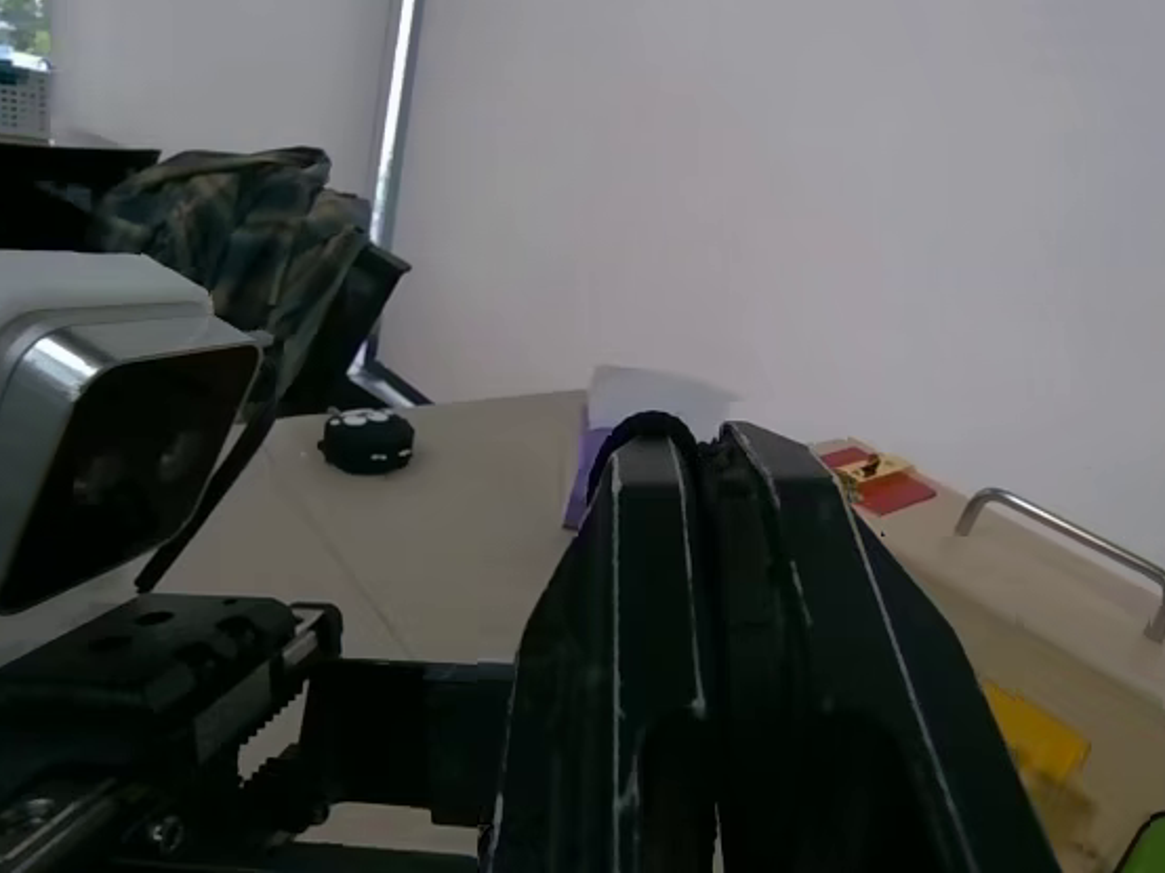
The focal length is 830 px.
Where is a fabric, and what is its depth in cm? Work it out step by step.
Pixel: (249, 226)
Opposite edges: (168, 158), (324, 314)
Apparent span = sqrt((324 - 168)^2 + (314 - 158)^2) = 221 px
True span ≈ 25.1 cm
Distance = focal length * true span / apparent span = 830 * 25.1 / 221 = 94.3 cm
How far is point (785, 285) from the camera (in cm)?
89.9
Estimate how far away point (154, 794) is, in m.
0.103
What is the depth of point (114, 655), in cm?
11.3
